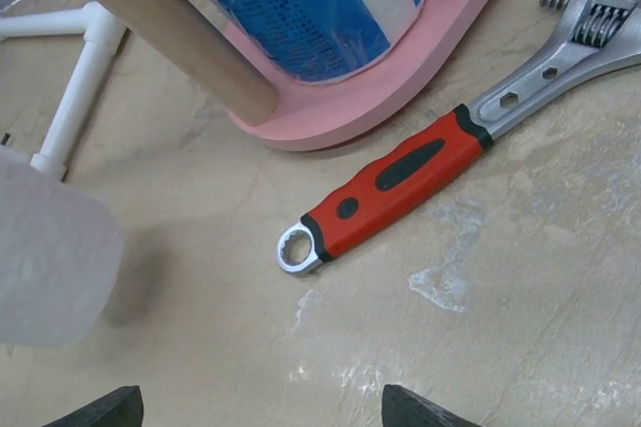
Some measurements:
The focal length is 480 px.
Swiping the red-handled wrench near (616,33) toward the gripper: right or left, from the camera's view?
A) left
B) right
=> A)
Would it be wrong to say the gripper is to the right of the red-handled wrench near (616,33) in the wrist camera image?
A) no
B) yes
=> B)
